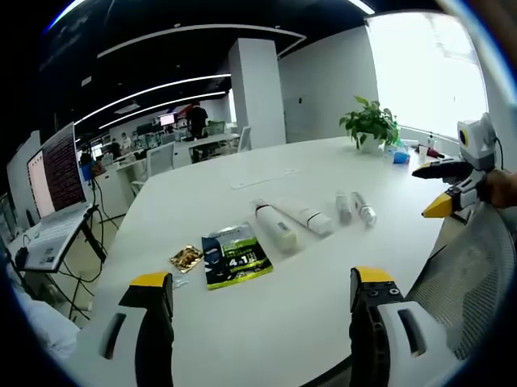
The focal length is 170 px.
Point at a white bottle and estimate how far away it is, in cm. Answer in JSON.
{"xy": [270, 219], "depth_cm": 35.0}
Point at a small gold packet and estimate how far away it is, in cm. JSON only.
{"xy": [189, 257], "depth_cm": 31.4}
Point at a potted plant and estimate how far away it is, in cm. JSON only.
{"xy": [372, 126], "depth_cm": 78.1}
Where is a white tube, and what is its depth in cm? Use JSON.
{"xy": [308, 217], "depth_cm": 35.8}
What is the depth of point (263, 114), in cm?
287.8
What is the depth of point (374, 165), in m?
0.689
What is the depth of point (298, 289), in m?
0.232
